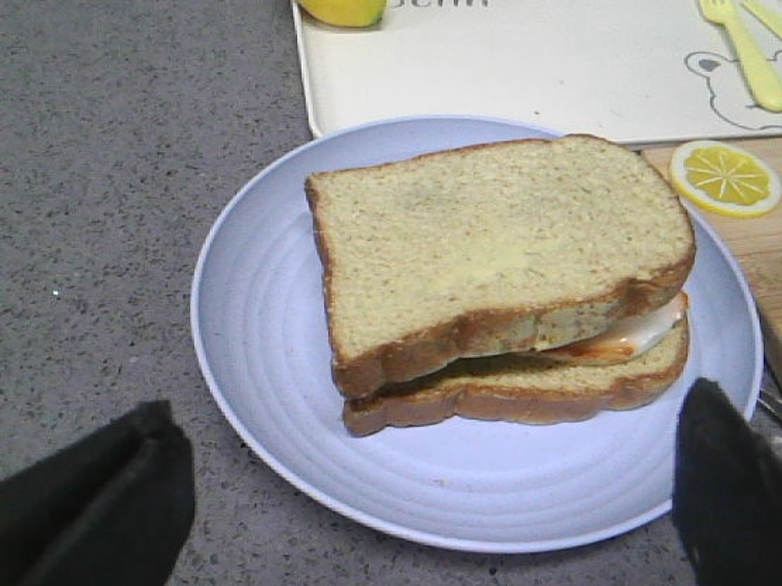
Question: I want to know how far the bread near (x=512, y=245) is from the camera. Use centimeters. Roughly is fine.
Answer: Approx. 25 centimeters.

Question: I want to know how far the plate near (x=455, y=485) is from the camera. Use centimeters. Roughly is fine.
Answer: Approx. 25 centimeters.

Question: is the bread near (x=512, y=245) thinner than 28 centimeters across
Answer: Yes.

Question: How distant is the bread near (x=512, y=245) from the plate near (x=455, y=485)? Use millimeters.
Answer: Approx. 89 millimeters.

